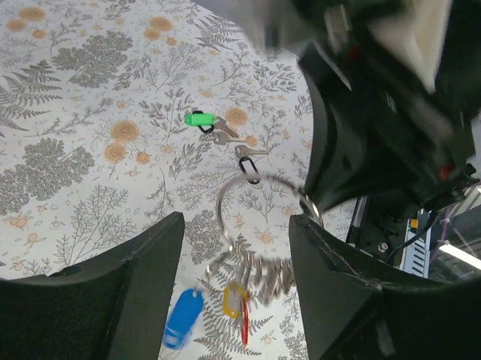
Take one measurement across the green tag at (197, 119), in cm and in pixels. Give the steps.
True size ≈ 4.8 cm
Endpoints: (185, 119), (215, 119)
Apparent size = 215 - 185 = 30 px
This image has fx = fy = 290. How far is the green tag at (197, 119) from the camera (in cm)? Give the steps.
Distance = focal length × true size / apparent size = 290 × 4.8 / 30 = 46.4 cm
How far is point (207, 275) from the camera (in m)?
0.36
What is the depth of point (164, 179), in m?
0.41
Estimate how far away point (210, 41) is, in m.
0.59
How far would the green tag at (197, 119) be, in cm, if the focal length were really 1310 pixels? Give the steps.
Distance = focal length × true size / apparent size = 1310 × 4.8 / 30 = 209.6 cm
